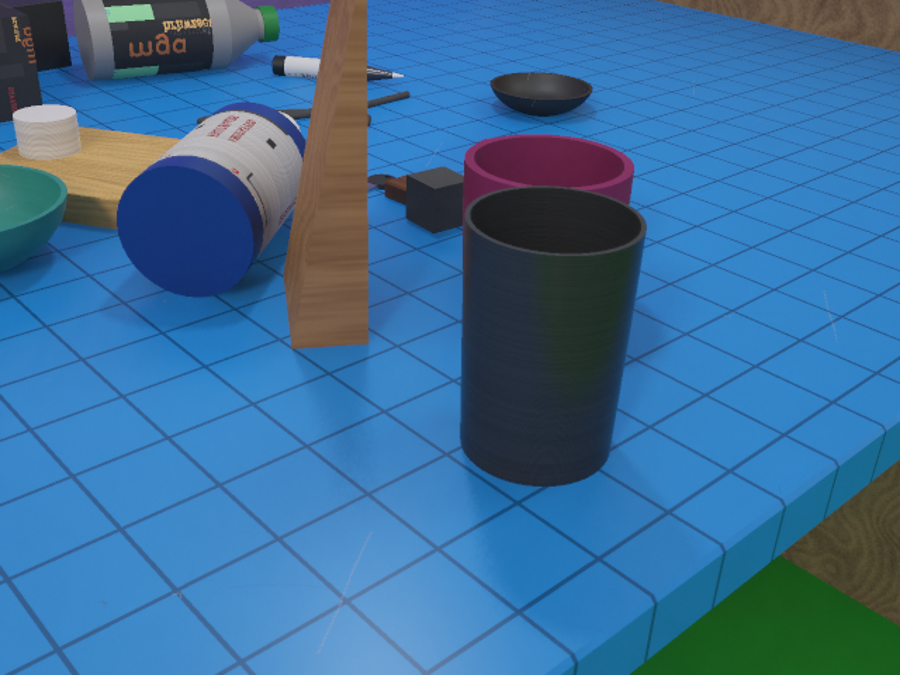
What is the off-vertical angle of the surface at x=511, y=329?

about 1 degree

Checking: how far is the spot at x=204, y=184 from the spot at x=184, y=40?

about 15.7 inches

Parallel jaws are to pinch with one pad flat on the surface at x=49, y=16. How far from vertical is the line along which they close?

about 90 degrees

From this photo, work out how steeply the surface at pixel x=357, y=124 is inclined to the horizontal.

about 90 degrees

